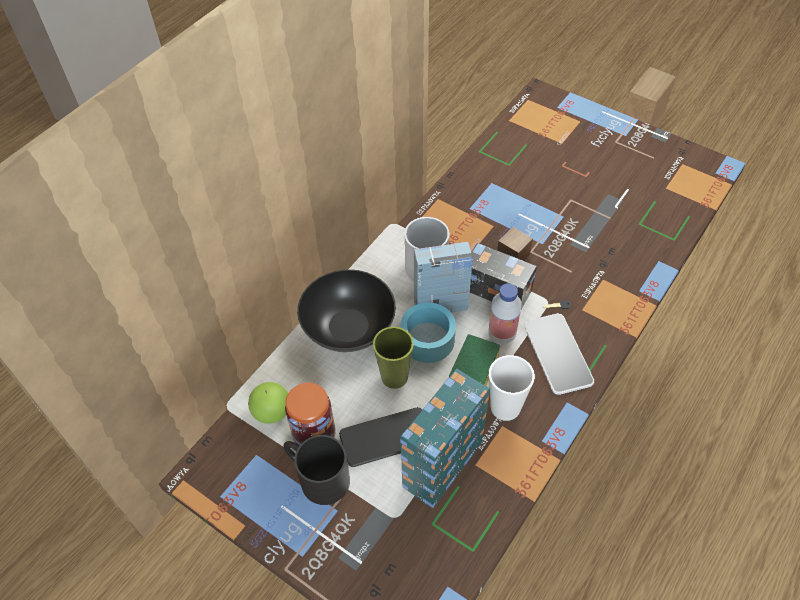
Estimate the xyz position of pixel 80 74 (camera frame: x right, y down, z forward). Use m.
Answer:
(-1.066, -0.752, 2.654)

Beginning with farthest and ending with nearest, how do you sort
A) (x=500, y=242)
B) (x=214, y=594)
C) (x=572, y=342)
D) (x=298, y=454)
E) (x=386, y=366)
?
1. (x=214, y=594)
2. (x=500, y=242)
3. (x=572, y=342)
4. (x=386, y=366)
5. (x=298, y=454)

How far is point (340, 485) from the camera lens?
1.24 meters

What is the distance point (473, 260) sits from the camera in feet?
4.80

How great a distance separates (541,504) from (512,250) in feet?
2.63

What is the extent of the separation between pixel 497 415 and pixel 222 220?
702mm

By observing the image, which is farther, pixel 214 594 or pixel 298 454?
pixel 214 594

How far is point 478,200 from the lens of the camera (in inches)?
65.08

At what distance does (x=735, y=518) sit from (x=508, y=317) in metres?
1.03

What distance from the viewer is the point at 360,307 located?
1.49m

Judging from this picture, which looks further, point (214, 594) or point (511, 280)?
point (214, 594)

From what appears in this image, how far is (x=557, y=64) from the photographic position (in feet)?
10.00

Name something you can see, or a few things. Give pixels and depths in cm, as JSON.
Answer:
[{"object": "sponge", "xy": [476, 358], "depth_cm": 137.9}, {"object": "phone", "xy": [558, 354], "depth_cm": 141.7}]

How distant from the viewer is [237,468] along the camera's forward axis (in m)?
1.31

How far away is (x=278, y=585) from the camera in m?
1.91

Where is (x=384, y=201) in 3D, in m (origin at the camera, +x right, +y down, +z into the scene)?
(-0.044, -0.277, 2.239)

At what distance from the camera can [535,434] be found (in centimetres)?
133.5

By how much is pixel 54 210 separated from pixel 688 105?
2360 mm
